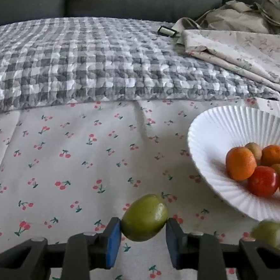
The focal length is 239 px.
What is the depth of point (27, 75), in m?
0.337
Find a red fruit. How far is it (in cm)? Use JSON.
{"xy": [262, 180], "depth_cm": 23.6}
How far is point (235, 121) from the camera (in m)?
0.315
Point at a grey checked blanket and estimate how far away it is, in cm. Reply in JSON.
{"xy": [82, 61], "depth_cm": 36.1}
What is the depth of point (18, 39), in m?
0.438
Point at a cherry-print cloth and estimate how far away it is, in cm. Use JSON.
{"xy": [18, 176], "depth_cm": 25.2}
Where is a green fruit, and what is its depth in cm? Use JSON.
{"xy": [145, 221], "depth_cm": 13.9}
